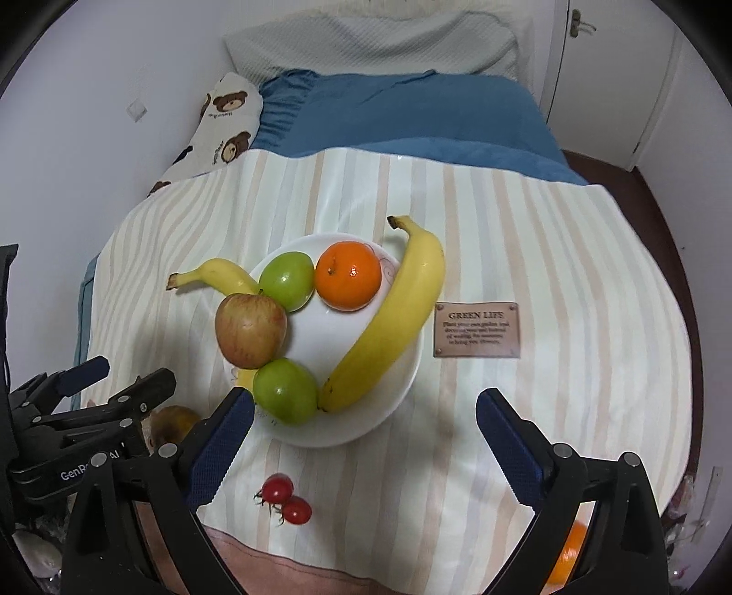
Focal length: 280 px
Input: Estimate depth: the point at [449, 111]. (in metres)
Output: 0.794 metres
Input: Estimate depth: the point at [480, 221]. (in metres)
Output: 0.263 metres
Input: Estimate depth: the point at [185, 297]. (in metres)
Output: 0.275 metres
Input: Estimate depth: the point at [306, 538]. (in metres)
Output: 0.190 metres
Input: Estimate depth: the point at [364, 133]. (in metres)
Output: 0.809 metres
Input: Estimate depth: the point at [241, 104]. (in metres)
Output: 0.885 metres
